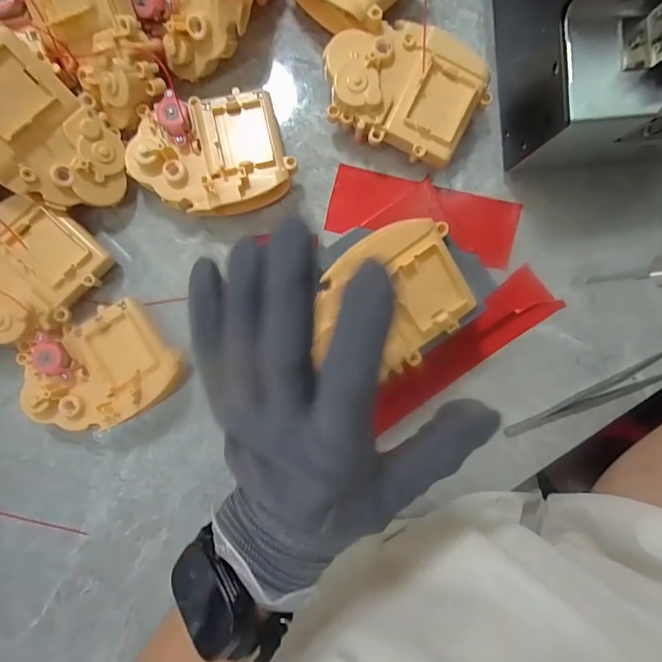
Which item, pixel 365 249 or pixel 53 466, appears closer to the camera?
pixel 365 249

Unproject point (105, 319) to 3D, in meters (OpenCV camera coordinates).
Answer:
(-0.146, -0.008, 0.275)

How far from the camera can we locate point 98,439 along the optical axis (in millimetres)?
305

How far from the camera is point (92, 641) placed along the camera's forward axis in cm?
31.5

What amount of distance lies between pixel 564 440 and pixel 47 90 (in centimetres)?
40.8

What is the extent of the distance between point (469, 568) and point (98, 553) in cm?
26.0

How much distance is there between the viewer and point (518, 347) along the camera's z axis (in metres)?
0.304

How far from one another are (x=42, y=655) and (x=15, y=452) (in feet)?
0.504

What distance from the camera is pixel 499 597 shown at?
0.707 feet

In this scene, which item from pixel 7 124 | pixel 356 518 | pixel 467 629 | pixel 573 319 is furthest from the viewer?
pixel 573 319

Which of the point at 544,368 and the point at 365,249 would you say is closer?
the point at 365,249

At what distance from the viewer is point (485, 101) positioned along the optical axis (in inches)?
10.80

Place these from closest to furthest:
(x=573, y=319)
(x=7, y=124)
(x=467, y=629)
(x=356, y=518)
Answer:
(x=356, y=518)
(x=467, y=629)
(x=7, y=124)
(x=573, y=319)

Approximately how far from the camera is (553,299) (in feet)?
0.991

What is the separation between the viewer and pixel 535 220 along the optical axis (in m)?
0.304

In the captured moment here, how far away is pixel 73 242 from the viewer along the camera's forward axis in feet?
0.907

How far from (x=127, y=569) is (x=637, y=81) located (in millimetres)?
441

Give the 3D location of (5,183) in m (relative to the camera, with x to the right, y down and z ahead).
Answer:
(-0.193, -0.088, 0.252)

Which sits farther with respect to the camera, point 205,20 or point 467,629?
point 205,20

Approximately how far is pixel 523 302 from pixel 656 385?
0.116 meters

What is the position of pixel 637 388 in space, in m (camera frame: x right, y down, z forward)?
(0.221, 0.042, 0.307)

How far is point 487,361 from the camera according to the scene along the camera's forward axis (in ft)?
0.996

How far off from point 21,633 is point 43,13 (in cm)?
42.0
